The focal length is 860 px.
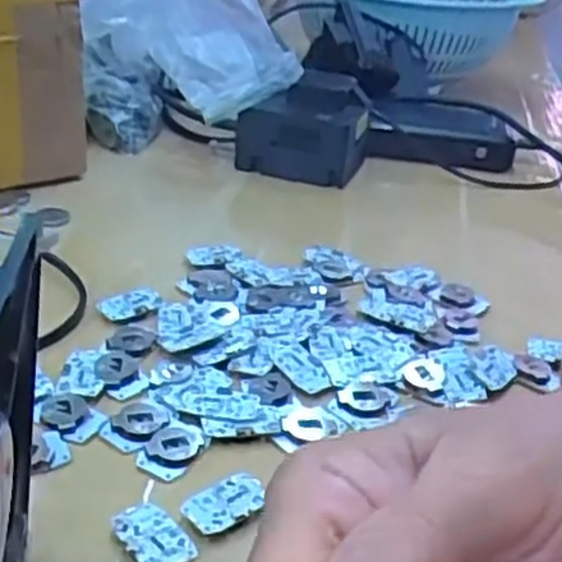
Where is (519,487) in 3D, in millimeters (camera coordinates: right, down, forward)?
(50, 43, 177)

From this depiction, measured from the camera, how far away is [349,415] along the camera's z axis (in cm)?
33.5

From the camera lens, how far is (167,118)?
0.601 m

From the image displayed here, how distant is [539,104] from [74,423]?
2.297 feet

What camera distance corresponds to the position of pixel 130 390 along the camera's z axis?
33.5 cm

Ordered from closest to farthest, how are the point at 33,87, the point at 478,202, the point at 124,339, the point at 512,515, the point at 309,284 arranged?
the point at 512,515 < the point at 124,339 < the point at 309,284 < the point at 33,87 < the point at 478,202

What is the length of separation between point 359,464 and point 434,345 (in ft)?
0.656

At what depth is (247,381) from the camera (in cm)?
34.4

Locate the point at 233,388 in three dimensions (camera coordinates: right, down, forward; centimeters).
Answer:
(-1.9, 4.3, 33.7)

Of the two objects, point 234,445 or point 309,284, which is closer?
point 234,445

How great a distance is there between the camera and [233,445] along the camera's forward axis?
314mm

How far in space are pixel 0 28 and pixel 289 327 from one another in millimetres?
205

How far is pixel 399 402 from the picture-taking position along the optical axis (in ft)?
1.144

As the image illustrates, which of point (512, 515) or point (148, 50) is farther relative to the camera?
point (148, 50)

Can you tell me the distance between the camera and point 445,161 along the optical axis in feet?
1.989

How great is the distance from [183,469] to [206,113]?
30.8 cm

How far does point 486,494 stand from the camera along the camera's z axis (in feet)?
0.569

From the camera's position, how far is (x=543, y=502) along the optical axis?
0.586 ft

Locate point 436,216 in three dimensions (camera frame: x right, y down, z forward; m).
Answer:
(0.106, -0.044, 0.590)

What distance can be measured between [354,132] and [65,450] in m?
0.318

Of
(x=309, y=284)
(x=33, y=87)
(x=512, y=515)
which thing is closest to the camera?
(x=512, y=515)

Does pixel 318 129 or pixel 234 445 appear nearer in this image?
pixel 234 445

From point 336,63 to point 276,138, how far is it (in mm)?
118
